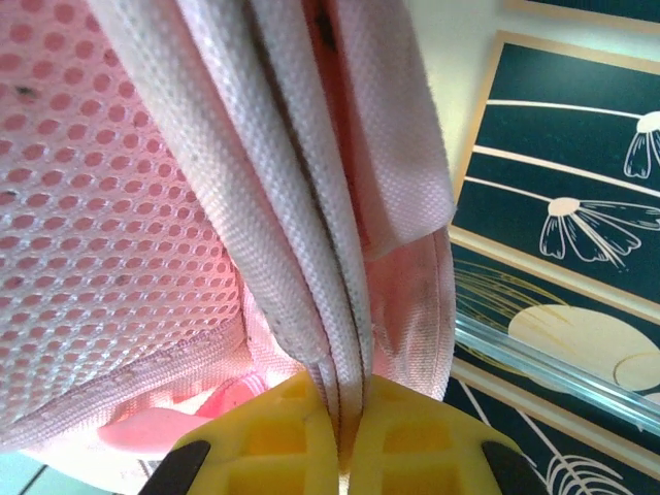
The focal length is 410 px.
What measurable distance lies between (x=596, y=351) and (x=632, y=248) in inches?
10.62

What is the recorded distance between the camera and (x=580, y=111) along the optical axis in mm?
444

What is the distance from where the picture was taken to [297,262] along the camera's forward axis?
0.07m

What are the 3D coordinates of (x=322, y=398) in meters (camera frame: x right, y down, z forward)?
(-0.001, 0.030, 0.083)

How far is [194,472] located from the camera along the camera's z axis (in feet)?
0.21

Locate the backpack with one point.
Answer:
(299,206)

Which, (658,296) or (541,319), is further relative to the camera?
(541,319)

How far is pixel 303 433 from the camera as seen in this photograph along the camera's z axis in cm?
7.6

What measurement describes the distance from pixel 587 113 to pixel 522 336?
1.614 ft

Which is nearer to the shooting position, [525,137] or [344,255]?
[344,255]

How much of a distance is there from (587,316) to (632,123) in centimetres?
36.0

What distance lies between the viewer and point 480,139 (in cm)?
53.4

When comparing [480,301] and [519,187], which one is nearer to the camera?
[519,187]

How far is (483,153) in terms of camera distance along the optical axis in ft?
1.79

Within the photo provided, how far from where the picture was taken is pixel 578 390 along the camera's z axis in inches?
30.42

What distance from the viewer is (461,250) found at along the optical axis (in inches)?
28.16

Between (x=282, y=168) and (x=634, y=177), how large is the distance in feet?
1.79

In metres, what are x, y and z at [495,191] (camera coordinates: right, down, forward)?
(0.240, -0.084, 0.582)
